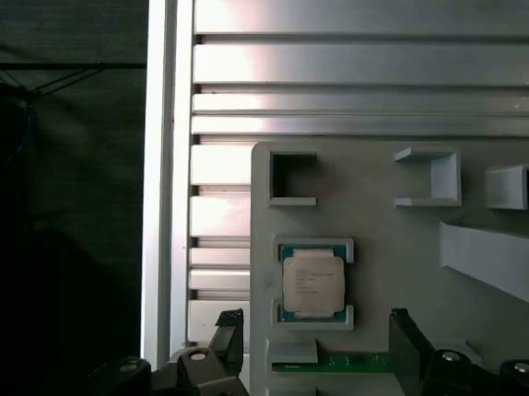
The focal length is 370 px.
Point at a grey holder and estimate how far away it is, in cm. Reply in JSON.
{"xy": [525, 186], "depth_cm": 23.2}
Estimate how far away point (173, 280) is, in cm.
27.9
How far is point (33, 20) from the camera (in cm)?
117.4
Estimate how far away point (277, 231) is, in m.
0.273
